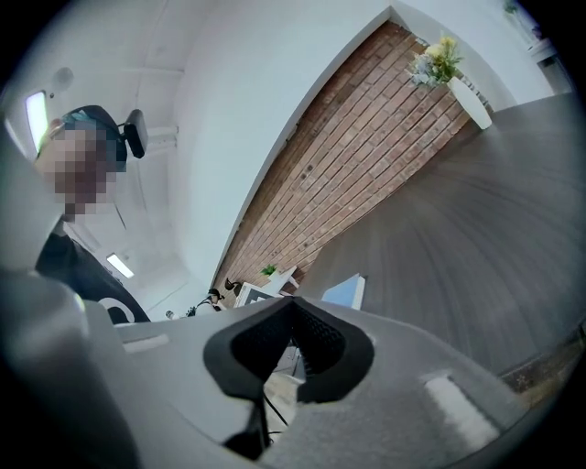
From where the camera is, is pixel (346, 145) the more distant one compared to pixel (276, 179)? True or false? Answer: False
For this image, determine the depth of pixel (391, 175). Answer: Roughly 23.3 inches
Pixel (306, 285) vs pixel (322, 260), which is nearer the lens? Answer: Pixel (306, 285)
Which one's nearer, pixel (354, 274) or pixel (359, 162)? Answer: Pixel (354, 274)
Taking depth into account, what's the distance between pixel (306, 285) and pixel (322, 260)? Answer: Roughly 6.9 inches
